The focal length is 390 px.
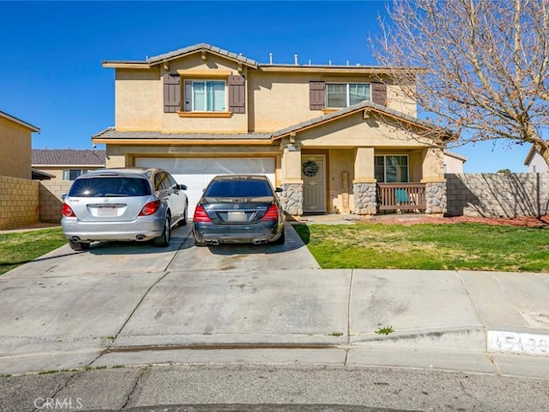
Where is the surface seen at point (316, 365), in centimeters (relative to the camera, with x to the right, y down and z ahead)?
(43, 159, 389)

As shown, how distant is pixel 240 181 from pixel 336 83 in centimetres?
911

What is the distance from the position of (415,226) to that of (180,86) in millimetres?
10110

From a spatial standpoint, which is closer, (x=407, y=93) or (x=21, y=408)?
(x=21, y=408)

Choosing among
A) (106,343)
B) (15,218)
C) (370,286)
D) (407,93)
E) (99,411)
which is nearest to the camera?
(99,411)

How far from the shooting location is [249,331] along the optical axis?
476 centimetres

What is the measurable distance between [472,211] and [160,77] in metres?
13.2

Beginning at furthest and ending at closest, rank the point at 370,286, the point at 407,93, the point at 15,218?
the point at 15,218
the point at 407,93
the point at 370,286

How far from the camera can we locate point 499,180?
14.8 m

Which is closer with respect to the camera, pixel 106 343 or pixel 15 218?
pixel 106 343

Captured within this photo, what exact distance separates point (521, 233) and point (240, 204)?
24.3ft

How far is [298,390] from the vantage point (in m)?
3.37

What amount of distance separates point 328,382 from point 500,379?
1599mm

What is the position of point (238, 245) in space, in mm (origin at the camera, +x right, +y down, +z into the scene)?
(-813, 906, 8970)

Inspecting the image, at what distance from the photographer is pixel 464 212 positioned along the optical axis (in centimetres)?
1490

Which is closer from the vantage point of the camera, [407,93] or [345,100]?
[407,93]

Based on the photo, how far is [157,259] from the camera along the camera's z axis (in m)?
7.92

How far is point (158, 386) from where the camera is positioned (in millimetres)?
3498

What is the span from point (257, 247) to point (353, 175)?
7845mm

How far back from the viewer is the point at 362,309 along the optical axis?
5193 millimetres

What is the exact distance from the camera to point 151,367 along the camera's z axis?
393 centimetres

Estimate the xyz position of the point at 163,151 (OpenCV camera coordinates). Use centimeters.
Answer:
(-403, -197, 1432)

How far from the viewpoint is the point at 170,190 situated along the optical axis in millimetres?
9639
